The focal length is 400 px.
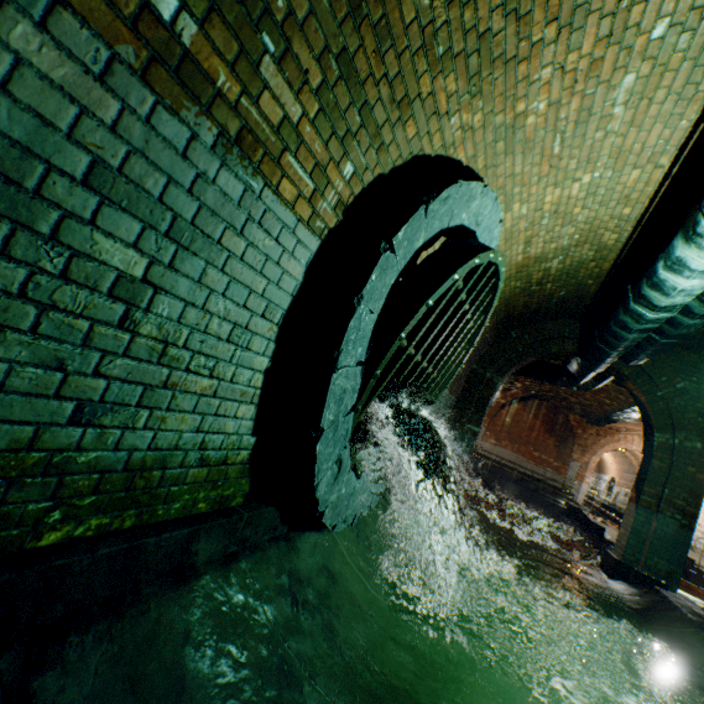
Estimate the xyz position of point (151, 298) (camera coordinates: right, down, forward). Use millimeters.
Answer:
(-750, -204, 1513)

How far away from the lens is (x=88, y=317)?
1.34 meters

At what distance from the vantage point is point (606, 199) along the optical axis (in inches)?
172

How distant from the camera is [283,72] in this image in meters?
1.61

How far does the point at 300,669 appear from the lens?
2.15 meters

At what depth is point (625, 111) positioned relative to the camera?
10.5 ft

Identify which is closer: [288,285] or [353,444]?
[288,285]

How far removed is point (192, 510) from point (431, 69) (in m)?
2.84

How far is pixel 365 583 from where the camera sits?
10.9ft

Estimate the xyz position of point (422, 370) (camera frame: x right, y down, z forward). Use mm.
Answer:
(727, 181, 4025)

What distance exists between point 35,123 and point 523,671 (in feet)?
15.4

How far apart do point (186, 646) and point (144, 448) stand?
886mm

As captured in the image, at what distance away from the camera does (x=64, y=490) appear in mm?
1498

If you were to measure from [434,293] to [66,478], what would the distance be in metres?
2.25

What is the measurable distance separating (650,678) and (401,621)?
2967 millimetres

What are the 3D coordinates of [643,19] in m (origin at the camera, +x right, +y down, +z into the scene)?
(1.93, -2.21, 2.47)

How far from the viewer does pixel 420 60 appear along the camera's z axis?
218cm

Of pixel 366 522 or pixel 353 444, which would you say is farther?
pixel 366 522

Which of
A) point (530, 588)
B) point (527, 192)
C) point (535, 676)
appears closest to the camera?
point (535, 676)

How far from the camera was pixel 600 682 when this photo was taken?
376cm

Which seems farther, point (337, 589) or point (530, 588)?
point (530, 588)

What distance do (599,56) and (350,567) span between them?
4327mm

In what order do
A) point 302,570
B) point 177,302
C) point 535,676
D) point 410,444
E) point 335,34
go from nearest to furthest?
point 177,302, point 335,34, point 302,570, point 535,676, point 410,444
